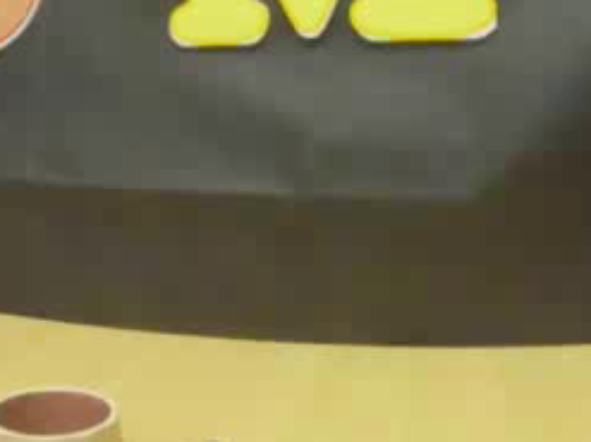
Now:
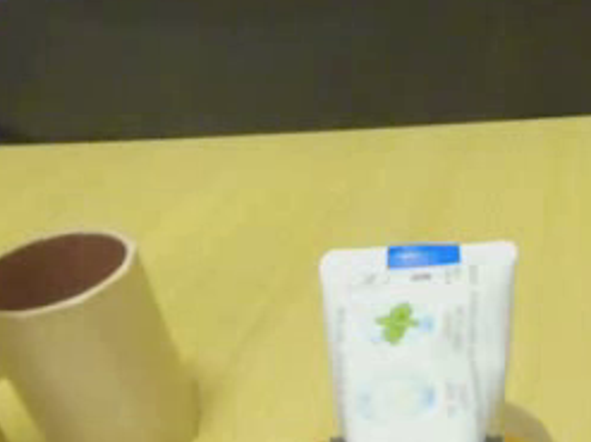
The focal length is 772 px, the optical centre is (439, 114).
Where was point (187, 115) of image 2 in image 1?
[106, 308]
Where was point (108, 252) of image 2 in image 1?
[93, 408]
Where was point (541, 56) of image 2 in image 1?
[408, 295]
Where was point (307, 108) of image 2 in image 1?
[209, 317]
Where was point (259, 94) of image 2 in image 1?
[170, 300]
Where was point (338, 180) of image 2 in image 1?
[236, 380]
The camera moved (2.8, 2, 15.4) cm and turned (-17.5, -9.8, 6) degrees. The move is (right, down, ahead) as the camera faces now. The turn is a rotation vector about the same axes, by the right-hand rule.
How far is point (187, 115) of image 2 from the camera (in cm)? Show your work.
Match in image 1: (106, 308)
Lens distortion: too large to triangulate
Estimated depth: about 71.1 cm
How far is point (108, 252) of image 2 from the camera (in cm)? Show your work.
Match in image 1: (93, 408)
Lens distortion: too large to triangulate
Estimated depth: about 30.2 cm
